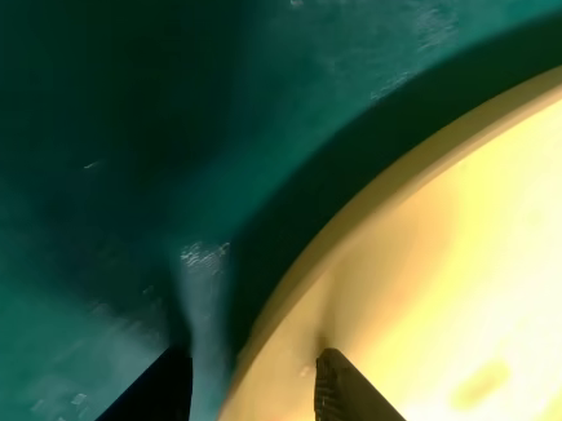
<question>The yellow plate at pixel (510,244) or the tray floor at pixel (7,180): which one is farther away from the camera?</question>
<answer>That's the yellow plate.</answer>
